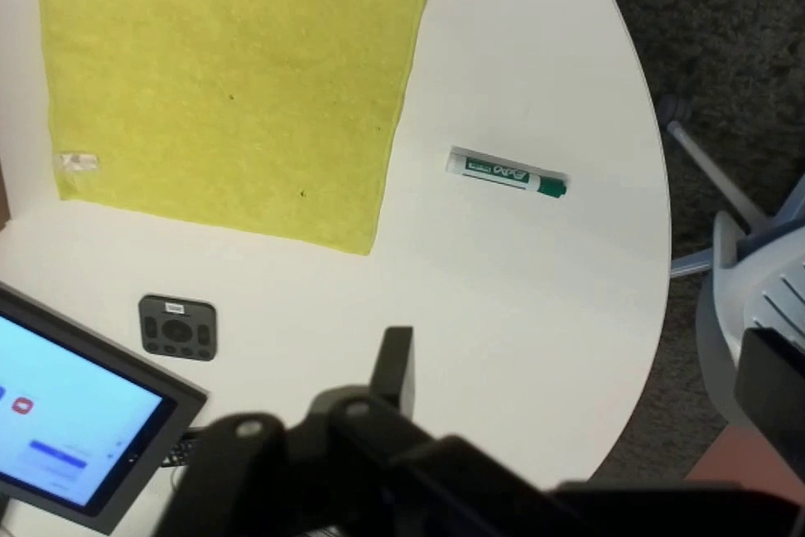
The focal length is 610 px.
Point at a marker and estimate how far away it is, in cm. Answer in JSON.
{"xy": [507, 174], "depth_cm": 58.4}
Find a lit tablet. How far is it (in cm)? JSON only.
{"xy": [65, 392], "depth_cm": 69.8}
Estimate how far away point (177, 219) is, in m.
0.63
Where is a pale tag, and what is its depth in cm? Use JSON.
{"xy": [79, 162], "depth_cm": 59.1}
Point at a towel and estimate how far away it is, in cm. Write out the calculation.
Pixel: (220, 104)
Endpoints: (49, 108), (402, 108)
Apparent span = 402 - 49 = 353 px
Actual span ≈ 32.7 cm
Depth = focal length × actual span / apparent span = 610 × 32.7 / 353 = 56.5 cm
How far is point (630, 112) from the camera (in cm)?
56.4
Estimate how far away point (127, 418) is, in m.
0.72
